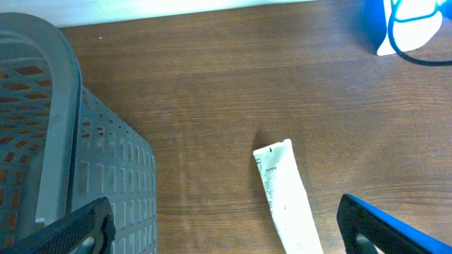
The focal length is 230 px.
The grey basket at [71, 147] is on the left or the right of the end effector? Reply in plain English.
Hmm, left.
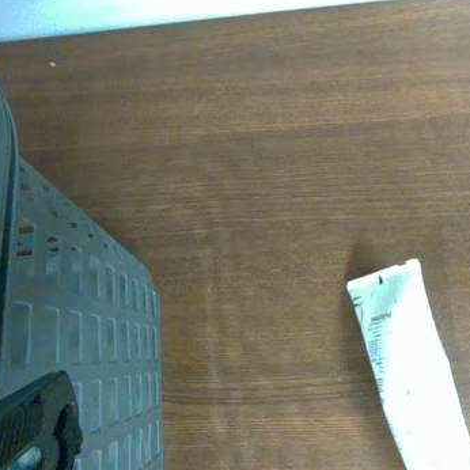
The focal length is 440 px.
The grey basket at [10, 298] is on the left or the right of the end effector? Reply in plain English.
Hmm, left.
